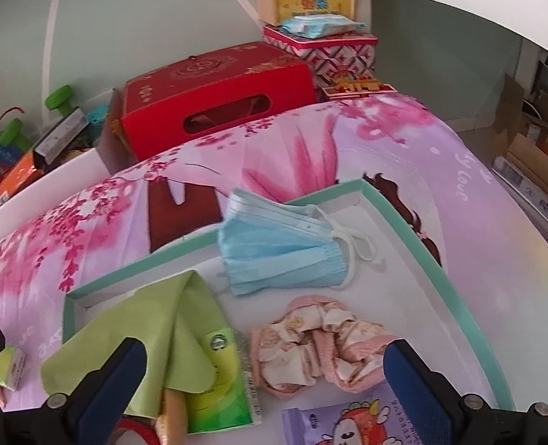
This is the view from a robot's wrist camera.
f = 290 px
### how far away is the blue face mask located at column 281, row 250 from the camera in this shot
A rough figure will do.
20cm

### Nearer to camera: the green cloth located at column 159, row 329, or the teal-rimmed white tray located at column 412, row 301?
the green cloth

### Is the patterned tin located at column 323, row 48 more than 100cm from where the picture was taken? Write 1 for yes and 0 for no.
0

### Estimate the distance between the camera and point column 28, row 248. A rough figure will do.
29cm

### am i right that the pink scrunchie located at column 318, row 357 is further from camera than point column 141, row 280
Write 1 for yes and 0 for no.
0

### quick check: the green packet located at column 219, row 389 or point column 203, row 255 closer to cam?
the green packet located at column 219, row 389

### Compute the depth of point column 232, row 120 in camera coordinates. A rough figure will do.
45cm

